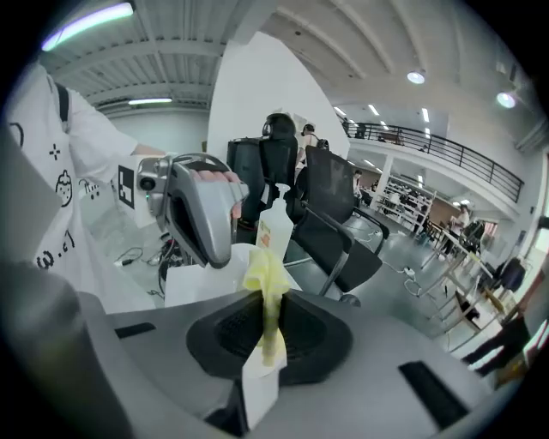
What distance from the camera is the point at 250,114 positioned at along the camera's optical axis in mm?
1632

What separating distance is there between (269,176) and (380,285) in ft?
5.211

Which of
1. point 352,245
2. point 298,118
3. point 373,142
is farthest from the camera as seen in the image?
point 373,142

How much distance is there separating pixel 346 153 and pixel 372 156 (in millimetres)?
1735

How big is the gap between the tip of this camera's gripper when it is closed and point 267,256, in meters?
0.025

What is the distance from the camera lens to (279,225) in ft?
1.113

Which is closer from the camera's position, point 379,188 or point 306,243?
point 306,243

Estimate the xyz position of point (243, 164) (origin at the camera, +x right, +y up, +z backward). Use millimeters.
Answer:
(-344, 663, -1324)

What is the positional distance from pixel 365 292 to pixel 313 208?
1074mm

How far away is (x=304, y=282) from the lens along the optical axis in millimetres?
1039

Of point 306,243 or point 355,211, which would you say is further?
point 355,211

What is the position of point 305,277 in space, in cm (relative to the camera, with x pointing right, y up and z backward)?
(27.8, -47.1, -109.1)

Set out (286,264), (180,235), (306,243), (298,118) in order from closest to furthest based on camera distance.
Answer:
(180,235) < (306,243) < (286,264) < (298,118)

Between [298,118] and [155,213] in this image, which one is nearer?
[155,213]

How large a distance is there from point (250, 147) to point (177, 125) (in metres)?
3.217

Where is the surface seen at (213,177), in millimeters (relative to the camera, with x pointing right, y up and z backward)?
(-73, 56, -141)

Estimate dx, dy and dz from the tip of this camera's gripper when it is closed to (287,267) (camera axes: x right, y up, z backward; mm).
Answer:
(129, -340, -1053)

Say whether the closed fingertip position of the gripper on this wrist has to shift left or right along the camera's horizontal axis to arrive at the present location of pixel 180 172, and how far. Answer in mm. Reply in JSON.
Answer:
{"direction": "left", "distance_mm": 84}

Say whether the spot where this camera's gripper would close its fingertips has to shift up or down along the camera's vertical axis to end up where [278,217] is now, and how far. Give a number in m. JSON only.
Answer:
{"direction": "up", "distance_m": 0.072}

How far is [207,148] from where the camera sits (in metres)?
1.423

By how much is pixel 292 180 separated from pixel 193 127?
12.411ft

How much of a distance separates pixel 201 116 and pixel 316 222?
4.184m

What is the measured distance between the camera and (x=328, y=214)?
0.791 meters

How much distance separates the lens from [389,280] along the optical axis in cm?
116.5

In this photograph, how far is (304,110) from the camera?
2.180 metres

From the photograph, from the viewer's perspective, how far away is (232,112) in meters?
1.406

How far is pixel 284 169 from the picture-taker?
2.704ft
